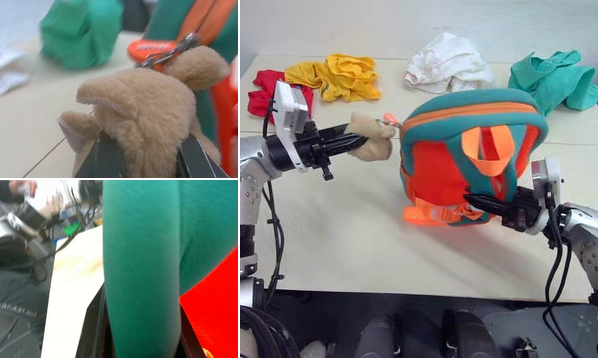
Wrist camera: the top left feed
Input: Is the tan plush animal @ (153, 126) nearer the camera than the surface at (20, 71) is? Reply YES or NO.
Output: YES.
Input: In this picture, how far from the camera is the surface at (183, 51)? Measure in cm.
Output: 11.7 centimetres.
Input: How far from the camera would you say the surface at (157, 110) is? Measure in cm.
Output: 7.6 centimetres.
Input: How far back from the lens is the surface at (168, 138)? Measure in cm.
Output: 7.0 centimetres.
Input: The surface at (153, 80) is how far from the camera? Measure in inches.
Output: 3.4 inches.
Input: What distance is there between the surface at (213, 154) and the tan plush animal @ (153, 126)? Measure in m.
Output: 0.036 metres.
